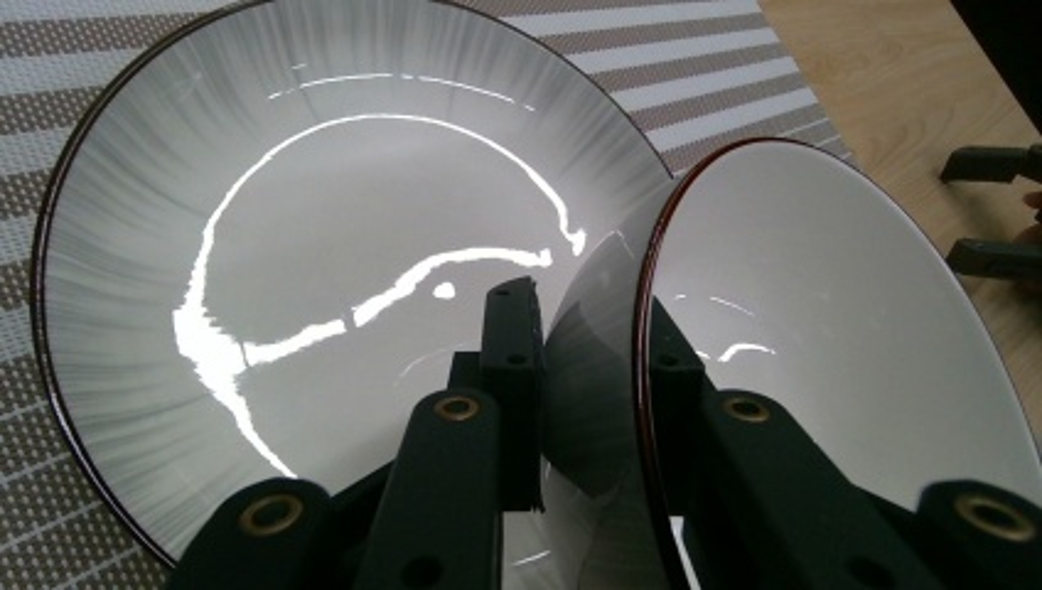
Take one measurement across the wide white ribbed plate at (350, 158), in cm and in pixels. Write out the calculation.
Physical span: about 16.4 cm
Edges: (70, 430), (520, 34)
Span in pixels = sqrt((520 - 70)^2 + (430 - 34)^2) = 599 px
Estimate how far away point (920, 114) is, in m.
0.39
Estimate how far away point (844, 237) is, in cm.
15.0
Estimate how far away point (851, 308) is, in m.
0.16
